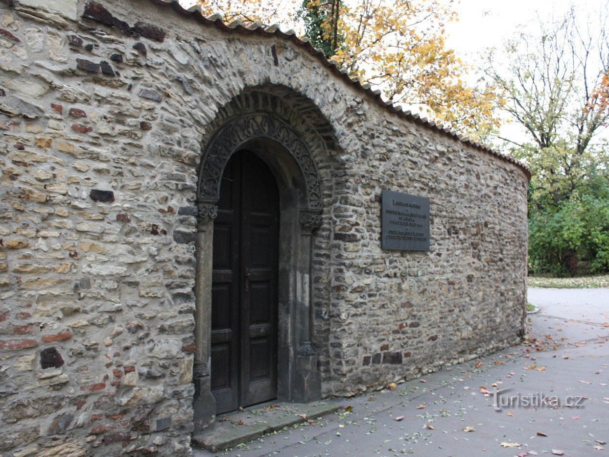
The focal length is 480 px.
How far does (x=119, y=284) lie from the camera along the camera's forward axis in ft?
11.3

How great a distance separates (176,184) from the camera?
12.5 feet

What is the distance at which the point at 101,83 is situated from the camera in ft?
11.3

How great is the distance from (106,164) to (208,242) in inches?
45.2

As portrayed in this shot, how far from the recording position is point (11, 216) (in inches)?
118

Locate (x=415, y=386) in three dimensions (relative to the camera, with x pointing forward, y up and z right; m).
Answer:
(5.98, -1.95, 1.37)

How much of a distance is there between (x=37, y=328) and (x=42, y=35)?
6.26ft

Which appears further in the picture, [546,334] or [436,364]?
[546,334]

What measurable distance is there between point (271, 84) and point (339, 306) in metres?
2.43

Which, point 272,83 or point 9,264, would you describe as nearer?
point 9,264

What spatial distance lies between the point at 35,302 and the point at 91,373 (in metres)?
0.61

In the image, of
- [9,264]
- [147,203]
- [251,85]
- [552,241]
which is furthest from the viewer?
[552,241]

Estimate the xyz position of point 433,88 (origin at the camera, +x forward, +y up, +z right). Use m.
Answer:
(13.75, 3.97, 3.65)

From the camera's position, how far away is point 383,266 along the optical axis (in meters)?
5.87

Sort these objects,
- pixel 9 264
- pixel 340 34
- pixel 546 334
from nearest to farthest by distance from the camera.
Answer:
pixel 9 264 < pixel 546 334 < pixel 340 34

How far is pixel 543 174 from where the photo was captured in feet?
74.0

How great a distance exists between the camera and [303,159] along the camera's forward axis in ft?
17.3

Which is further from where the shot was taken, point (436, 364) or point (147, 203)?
point (436, 364)

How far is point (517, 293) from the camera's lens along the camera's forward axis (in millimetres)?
9404

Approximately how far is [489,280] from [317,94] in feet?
16.2

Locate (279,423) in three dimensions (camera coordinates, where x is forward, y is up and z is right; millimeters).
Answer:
(4409, -1774, -230)

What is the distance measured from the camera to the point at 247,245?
4.99m

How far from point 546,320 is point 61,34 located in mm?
12148
